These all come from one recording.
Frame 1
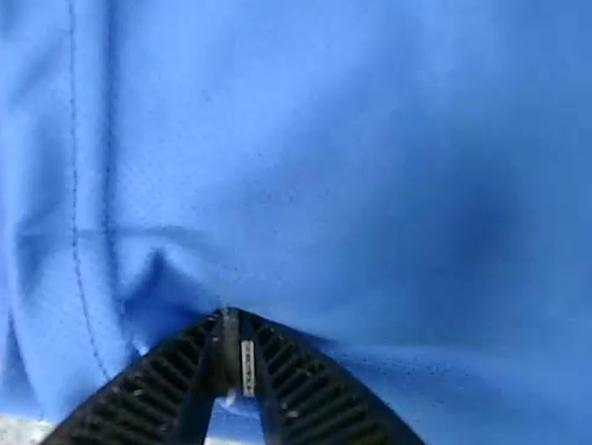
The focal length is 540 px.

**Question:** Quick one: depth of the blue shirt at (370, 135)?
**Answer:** 11.1 centimetres

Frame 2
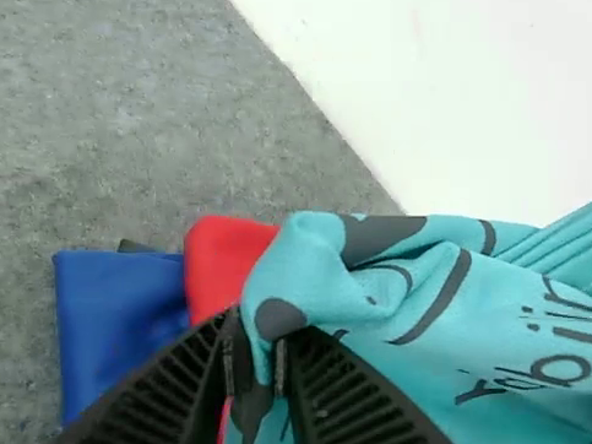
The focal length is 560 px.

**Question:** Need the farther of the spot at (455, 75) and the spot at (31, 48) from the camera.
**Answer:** the spot at (455, 75)

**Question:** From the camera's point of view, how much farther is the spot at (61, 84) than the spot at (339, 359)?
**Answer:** 24.1 centimetres

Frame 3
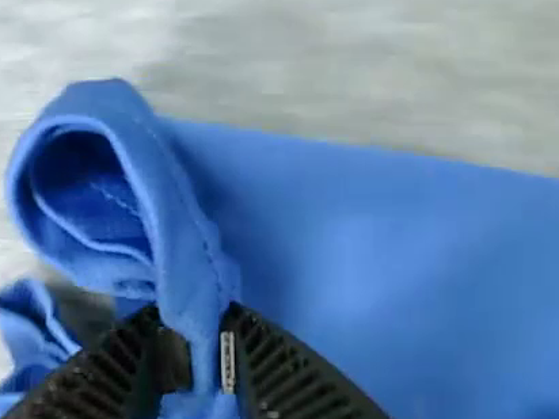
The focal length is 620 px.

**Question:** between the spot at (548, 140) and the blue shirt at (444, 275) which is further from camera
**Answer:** the spot at (548, 140)

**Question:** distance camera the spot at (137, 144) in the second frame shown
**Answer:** 35.0 centimetres

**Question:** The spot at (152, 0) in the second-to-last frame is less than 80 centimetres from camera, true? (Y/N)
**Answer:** Y

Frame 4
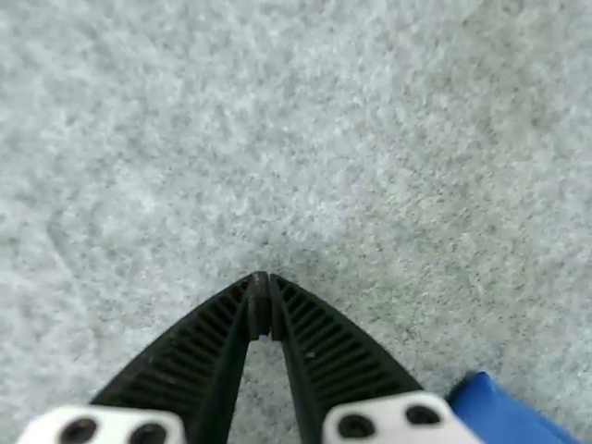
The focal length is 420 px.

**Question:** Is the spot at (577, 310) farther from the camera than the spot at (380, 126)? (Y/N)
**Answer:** Y

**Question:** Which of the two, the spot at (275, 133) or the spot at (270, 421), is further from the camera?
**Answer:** the spot at (270, 421)

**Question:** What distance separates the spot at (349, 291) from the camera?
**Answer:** 12.5 centimetres

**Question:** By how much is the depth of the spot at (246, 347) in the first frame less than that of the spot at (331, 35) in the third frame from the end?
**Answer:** 37.5 centimetres

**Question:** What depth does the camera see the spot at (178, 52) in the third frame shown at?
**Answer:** 17.3 centimetres

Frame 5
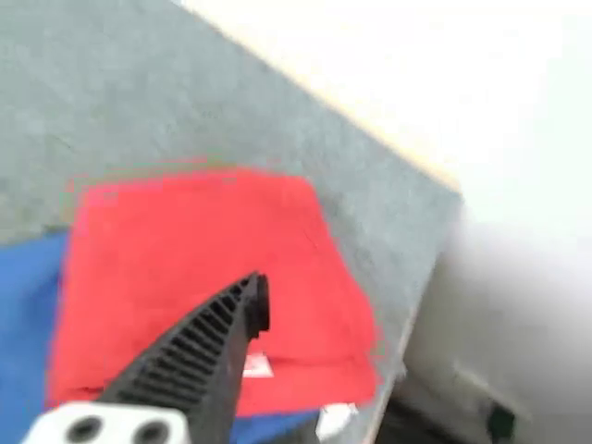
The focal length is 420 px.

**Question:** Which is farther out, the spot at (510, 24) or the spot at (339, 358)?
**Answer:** the spot at (510, 24)

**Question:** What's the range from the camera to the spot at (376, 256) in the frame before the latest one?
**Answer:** 12.3 centimetres

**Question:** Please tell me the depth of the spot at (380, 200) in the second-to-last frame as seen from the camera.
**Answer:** 11.9 centimetres

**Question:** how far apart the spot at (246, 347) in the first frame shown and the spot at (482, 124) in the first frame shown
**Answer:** 6.6 centimetres

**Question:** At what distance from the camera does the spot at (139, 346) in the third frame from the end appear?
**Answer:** 11.2 centimetres

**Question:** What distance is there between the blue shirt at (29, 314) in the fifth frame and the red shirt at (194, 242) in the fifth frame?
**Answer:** 10.4 centimetres

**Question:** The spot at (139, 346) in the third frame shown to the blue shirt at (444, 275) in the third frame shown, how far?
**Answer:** 7.9 centimetres

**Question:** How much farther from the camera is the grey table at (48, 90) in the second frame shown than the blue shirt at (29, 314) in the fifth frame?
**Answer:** 9.6 centimetres

